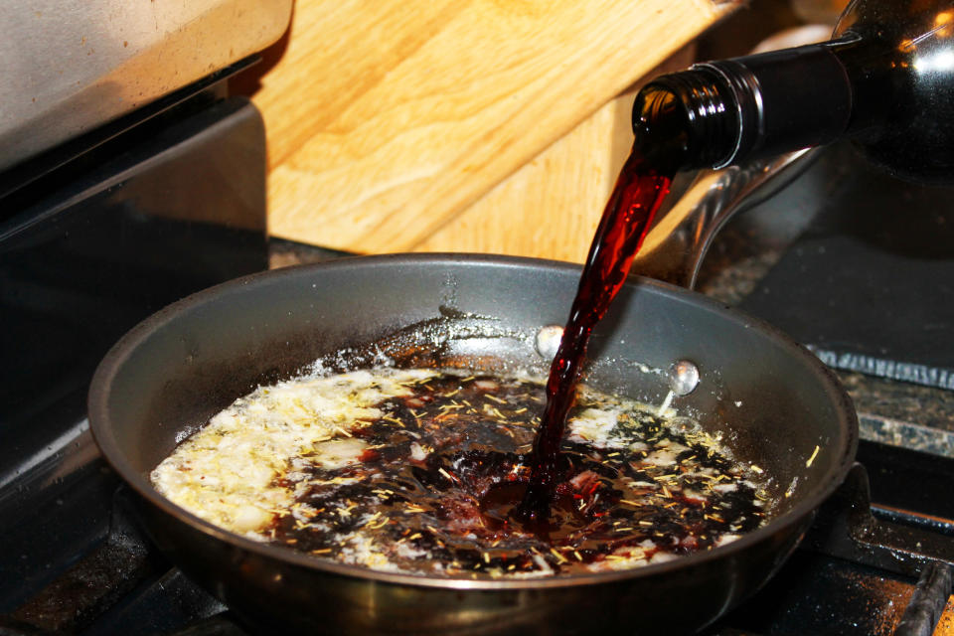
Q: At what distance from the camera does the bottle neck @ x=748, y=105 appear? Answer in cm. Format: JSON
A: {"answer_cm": 51}
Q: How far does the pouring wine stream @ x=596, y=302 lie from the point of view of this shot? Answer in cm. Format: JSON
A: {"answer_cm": 56}
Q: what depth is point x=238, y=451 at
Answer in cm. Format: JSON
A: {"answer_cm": 57}
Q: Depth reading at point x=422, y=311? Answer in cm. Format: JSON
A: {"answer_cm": 64}
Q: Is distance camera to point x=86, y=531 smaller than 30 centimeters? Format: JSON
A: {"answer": false}
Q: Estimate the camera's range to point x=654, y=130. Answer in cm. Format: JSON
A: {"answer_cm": 52}
